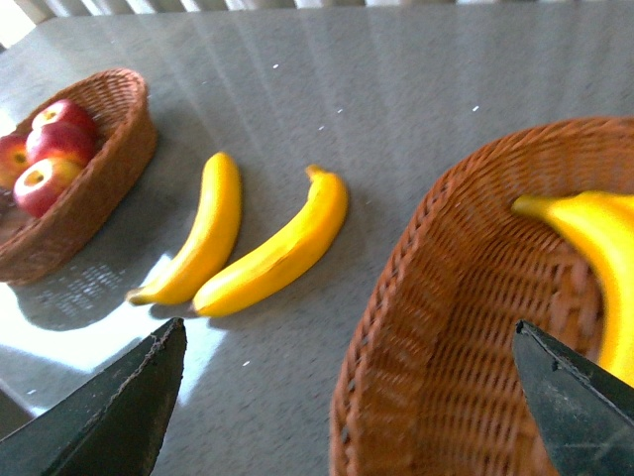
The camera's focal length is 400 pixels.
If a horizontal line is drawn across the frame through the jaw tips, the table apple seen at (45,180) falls above it.
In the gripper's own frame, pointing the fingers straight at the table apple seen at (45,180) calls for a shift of 11.9 inches to the left and 3.3 inches down.
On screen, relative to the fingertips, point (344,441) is lower.
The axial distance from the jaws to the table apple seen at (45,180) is 12.6 inches.
